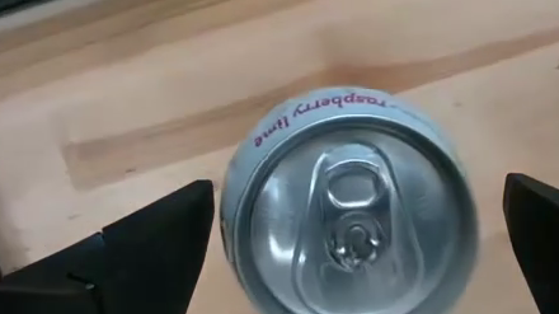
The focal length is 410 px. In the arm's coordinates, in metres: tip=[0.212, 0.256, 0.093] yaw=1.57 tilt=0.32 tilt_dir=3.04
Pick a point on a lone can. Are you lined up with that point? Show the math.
Lone can: pixel (347, 225)
Going straight down, the gripper lands at: (349, 199)
Gap right in the picture ≈ -0.001 m
Gap up in the picture ≈ -0.005 m
Picture right, in the arm's axes = (cos(yaw), sin(yaw)) = (cos(1.57), sin(1.57)) = (0.001, 1.000)
Picture up, in the arm's axes = (-sin(yaw), cos(yaw)) = (-1.000, 0.001)
Move = gap right × picture right + gap up × picture up = -0.001 × (0.001, 1.000) + (-0.005) × (-1.000, 0.001) = (0.005, -0.001) m
Target = tip + move = (0.212, 0.256) + (0.005, -0.001) = (0.217, 0.255) m
Distance to move = √(0.005² + (-0.001)²) = 0.005 m
Lined up (within 0.02 m)? 0.005 < 0.02, so yes
